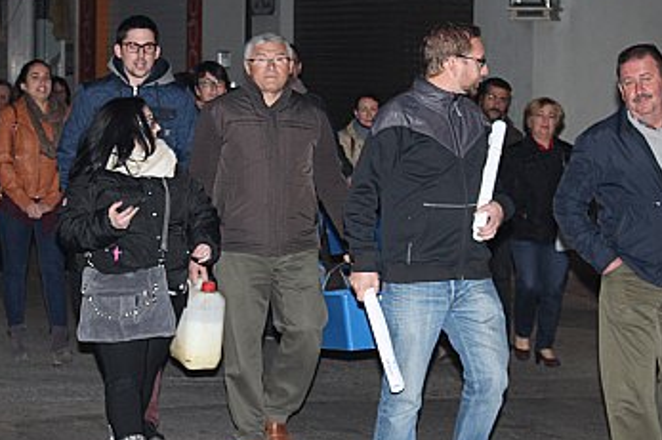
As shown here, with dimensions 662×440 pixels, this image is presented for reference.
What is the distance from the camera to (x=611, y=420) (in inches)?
336

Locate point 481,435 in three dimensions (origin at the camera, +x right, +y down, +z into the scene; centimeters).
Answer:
(60, 85, 823)

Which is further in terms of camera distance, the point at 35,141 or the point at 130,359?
the point at 35,141

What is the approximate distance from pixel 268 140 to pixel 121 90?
105 centimetres

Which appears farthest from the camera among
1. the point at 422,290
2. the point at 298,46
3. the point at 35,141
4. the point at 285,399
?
the point at 298,46

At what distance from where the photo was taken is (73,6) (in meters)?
29.3

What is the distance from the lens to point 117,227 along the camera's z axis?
28.6 feet

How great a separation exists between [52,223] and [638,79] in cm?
514

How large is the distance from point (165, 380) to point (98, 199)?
343 cm

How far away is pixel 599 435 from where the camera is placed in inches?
418

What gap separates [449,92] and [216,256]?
56.7 inches

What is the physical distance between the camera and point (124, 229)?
8.77m

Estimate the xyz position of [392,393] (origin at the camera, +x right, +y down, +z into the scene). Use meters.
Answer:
(0.24, 0.68, 8.15)

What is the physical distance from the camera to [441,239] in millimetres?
8087

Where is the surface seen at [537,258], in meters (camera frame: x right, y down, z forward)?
(1.27, 0.24, 12.85)

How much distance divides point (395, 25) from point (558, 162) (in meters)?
8.40

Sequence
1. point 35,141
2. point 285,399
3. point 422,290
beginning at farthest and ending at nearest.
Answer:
point 35,141 > point 285,399 > point 422,290

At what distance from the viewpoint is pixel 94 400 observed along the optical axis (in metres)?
11.2

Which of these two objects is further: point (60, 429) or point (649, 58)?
point (60, 429)

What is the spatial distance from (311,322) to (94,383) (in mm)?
2770

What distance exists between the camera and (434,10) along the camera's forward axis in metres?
20.4

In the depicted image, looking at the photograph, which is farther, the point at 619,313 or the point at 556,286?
the point at 556,286

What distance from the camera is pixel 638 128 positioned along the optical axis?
8.47 meters
